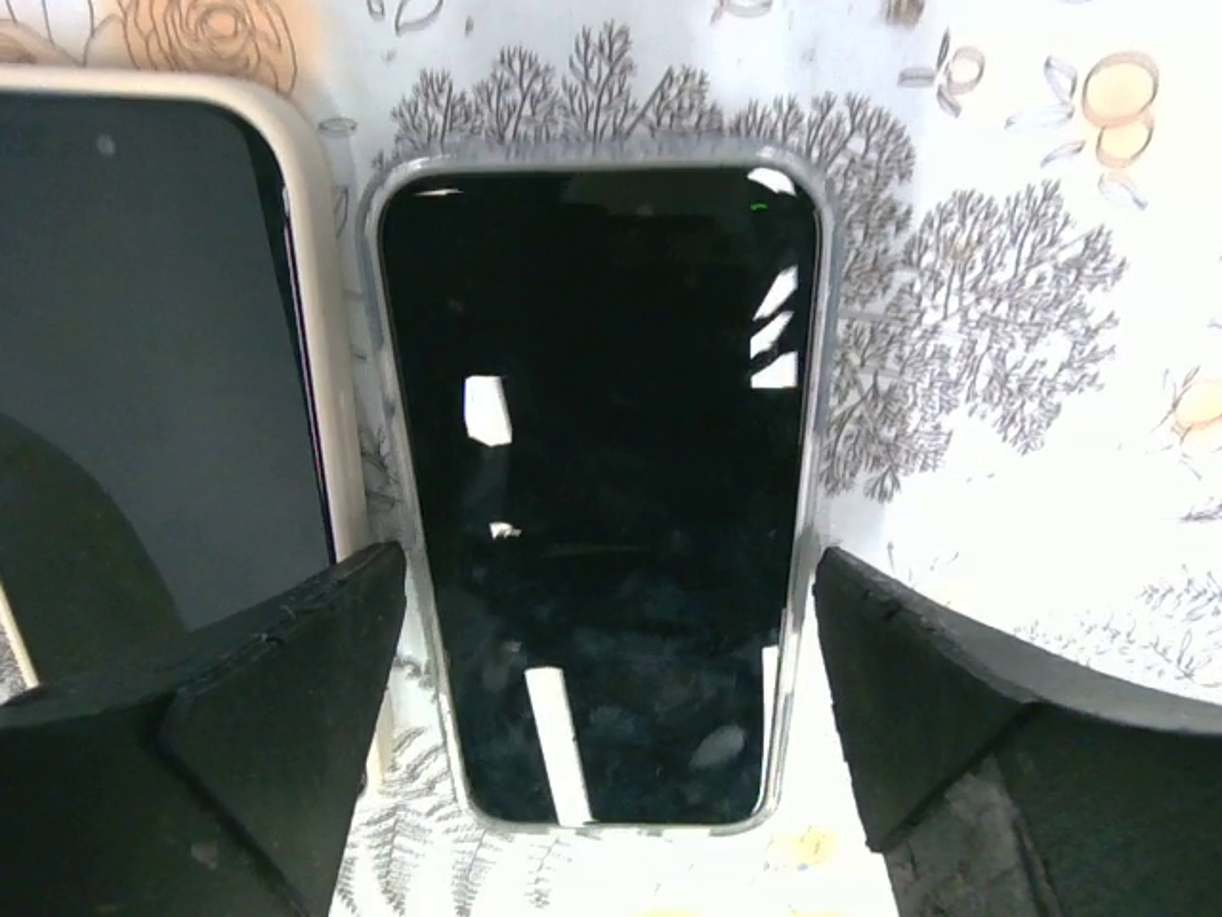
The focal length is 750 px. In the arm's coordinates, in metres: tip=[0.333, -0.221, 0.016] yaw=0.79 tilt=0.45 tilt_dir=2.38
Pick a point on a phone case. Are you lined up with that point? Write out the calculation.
Phone case: pixel (684, 151)
Where the gripper would land: (604, 562)
Gap right in the image ≈ 0.012 m
Gap up in the image ≈ 0.076 m
Image right, in the arm's axes = (cos(yaw), sin(yaw)) = (cos(0.79), sin(0.79)) = (0.704, 0.710)
Image up, in the arm's axes = (-sin(yaw), cos(yaw)) = (-0.710, 0.704)
Move = gap right * image right + gap up * image up = 0.012 * (0.704, 0.710) + 0.076 * (-0.710, 0.704) = (-0.046, 0.062) m
Goal = tip + move = (0.333, -0.221) + (-0.046, 0.062) = (0.287, -0.159) m
Length of the move = sqrt((-0.046)^2 + 0.062^2) = 0.077 m
Lined up (within 0.02 m)? 0.077 >= 0.02, so no
